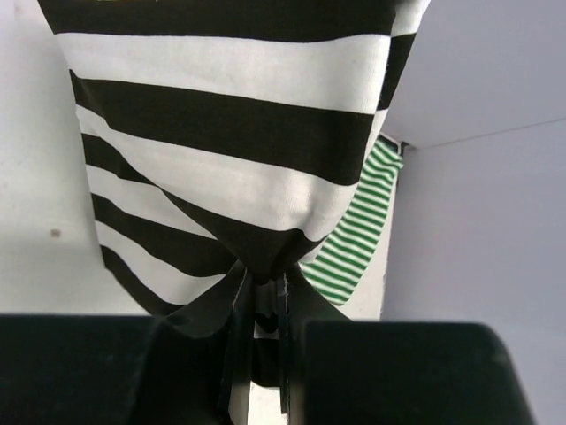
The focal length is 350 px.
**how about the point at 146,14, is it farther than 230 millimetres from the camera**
No.

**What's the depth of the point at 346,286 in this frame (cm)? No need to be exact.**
37

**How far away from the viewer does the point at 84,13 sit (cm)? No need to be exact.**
14

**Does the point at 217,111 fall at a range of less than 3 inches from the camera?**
No.

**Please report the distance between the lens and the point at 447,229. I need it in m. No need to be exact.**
0.47

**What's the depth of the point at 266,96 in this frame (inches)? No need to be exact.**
5

